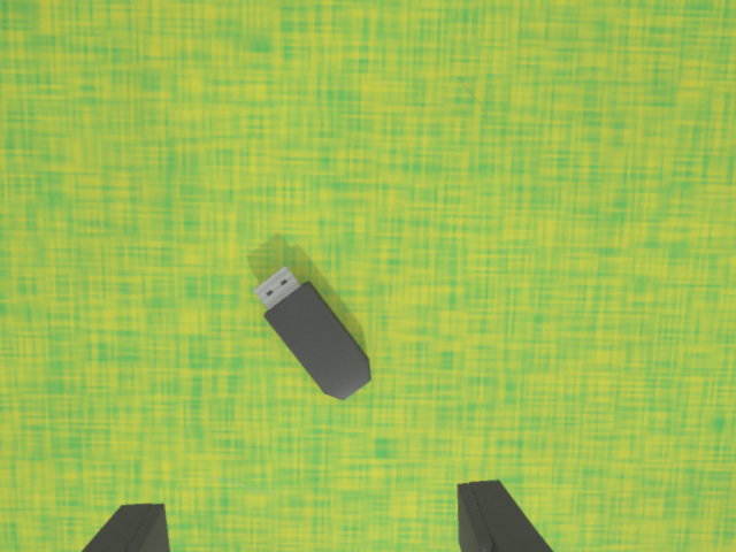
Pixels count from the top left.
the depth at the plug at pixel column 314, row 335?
21.0 centimeters
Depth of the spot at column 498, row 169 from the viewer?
21.1 centimeters
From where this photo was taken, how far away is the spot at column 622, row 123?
21.0 centimeters
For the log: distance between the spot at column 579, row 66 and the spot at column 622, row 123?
2.5 centimeters
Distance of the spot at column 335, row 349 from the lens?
21.1 centimeters
